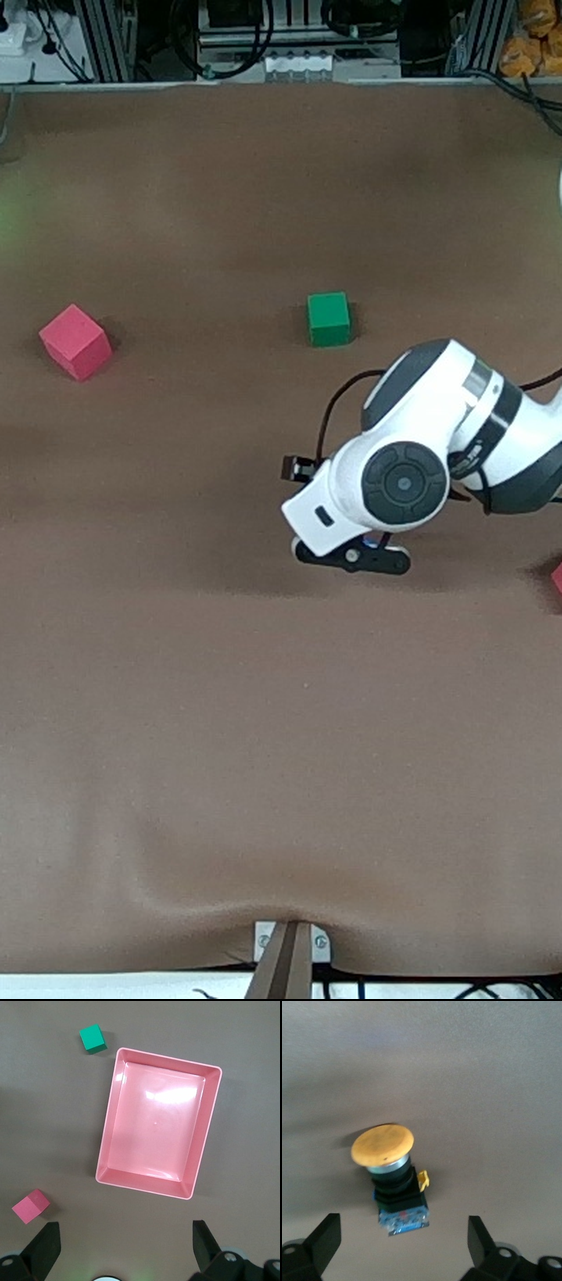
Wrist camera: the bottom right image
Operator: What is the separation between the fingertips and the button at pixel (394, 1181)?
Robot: about 43 mm
